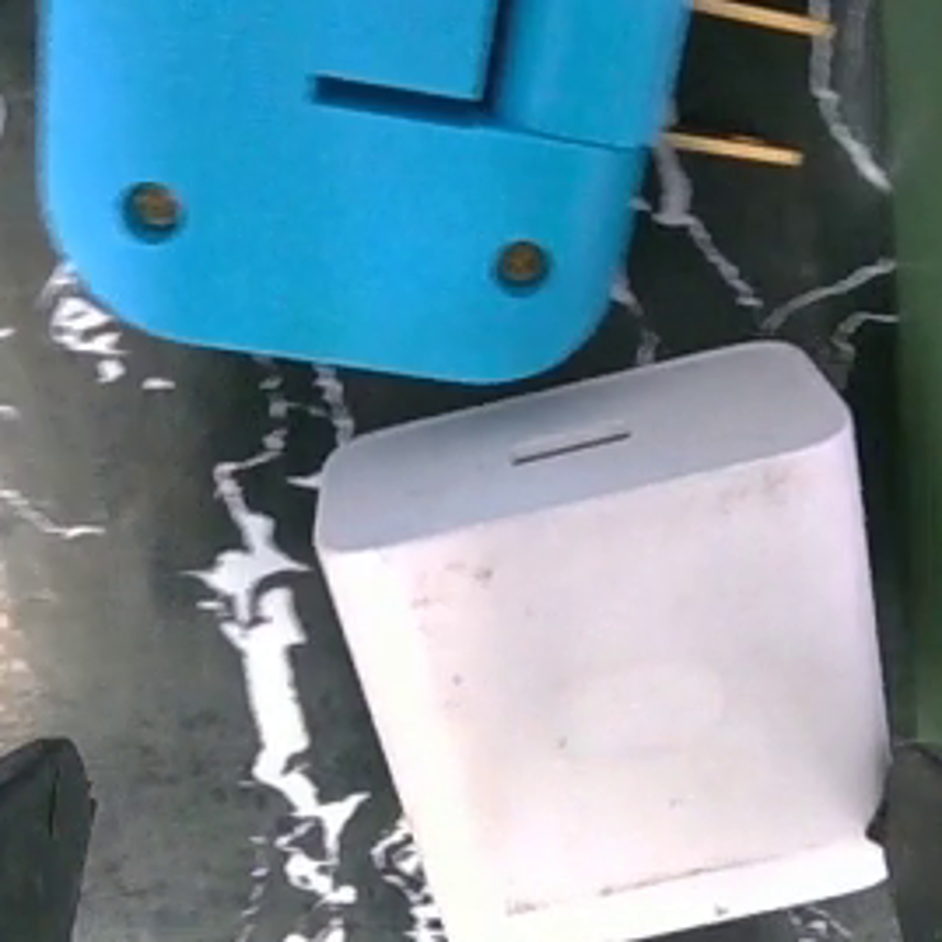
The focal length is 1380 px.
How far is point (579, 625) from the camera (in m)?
0.134
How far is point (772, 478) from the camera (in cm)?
12.8
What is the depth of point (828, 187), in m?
0.147
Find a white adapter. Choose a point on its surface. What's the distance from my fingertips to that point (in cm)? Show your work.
Where the fingertips would meet: pixel (480, 768), depth ≈ 14.9 cm
White adapter: pixel (604, 583), depth ≈ 13.2 cm
Ahead = object depth − fingertip depth = 13.2 − 14.9 = -1.7 cm
Right of the fingertips ≈ 1.2 cm
Down from the fingertips ≈ -2.0 cm
Total distance = √(ahead² + right² + down²) = √((-1.7)² + 1.2² + (-2.0)²) = 2.9 cm
